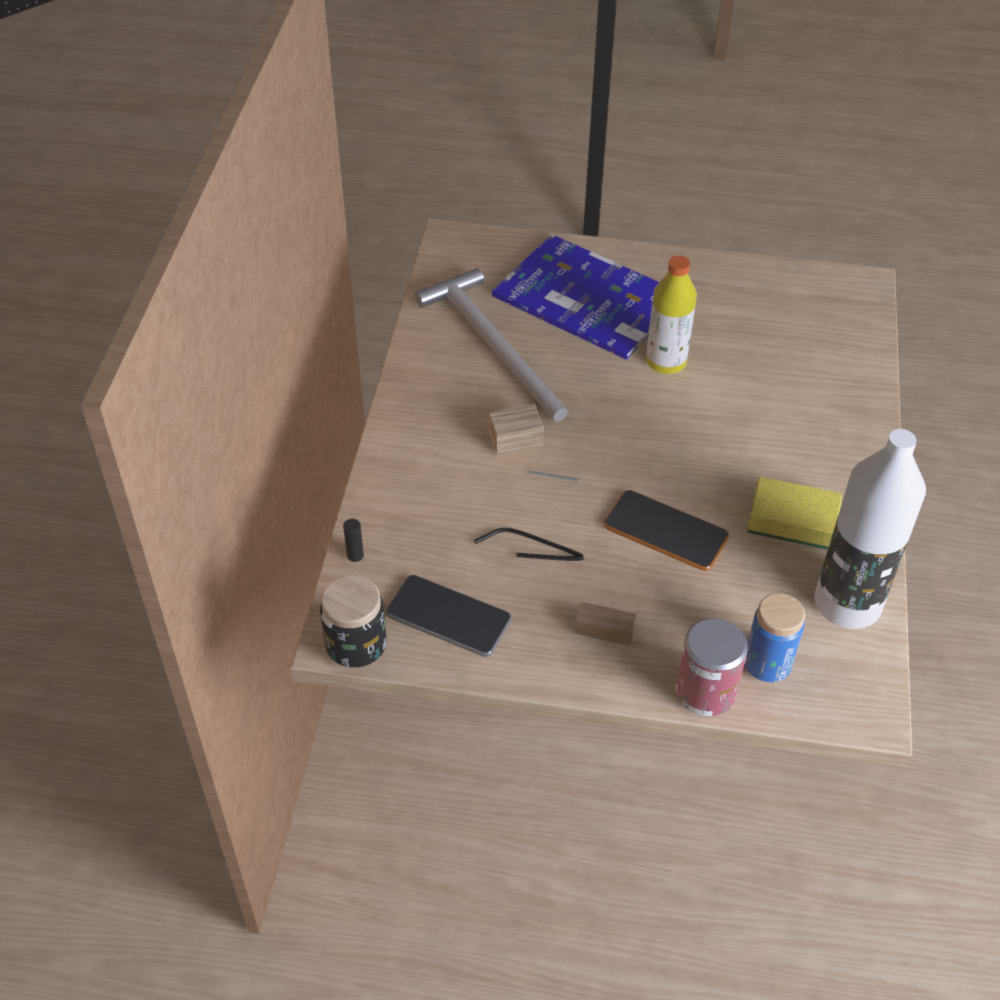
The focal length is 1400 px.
Operator: What distance separates the block near (516, 429) from the camera? Answer in a sentence.
Robot: In camera coordinates, the block near (516, 429) has a depth of 1.96 metres.
Operator: Please determine how far apart the block near (516, 429) and the surface at (583, 158) are. Reply in plain English.
Robot: Straight-line distance, the block near (516, 429) to the surface at (583, 158): 2.05 metres.
Operator: Say the depth of the book near (582, 295). Answer in a sentence.
Robot: Along the camera's viewing axis, the book near (582, 295) is 2.18 metres out.
Operator: Are the camera and the sponge near (794, 512) more than 0.8 metres apart? (yes/no)
Robot: Yes
Operator: For the surface at (556, 266) and the bottle near (871, 534), which is farther from the camera? Answer in a sentence.
Robot: Of the surface at (556, 266) and the bottle near (871, 534), the one with the larger depth is the surface at (556, 266).
Operator: I'd like the distance from the camera to the surface at (925, 230). Answer in a sentence.
Robot: The estimated depth of the surface at (925, 230) from the camera is 3.63 metres.
Operator: I need to know which is nearer the camera, the surface at (551, 486) or the surface at (583, 158). Answer in a sentence.
Robot: Weighing the surface at (551, 486) against the surface at (583, 158) for camera distance, the nearer is the surface at (551, 486).
Operator: Estimate how far the surface at (557, 402) lies from the bottle near (871, 534) in the physical scene. Reply in plain English.
Robot: Straight-line distance, the bottle near (871, 534) to the surface at (557, 402): 0.54 metres.
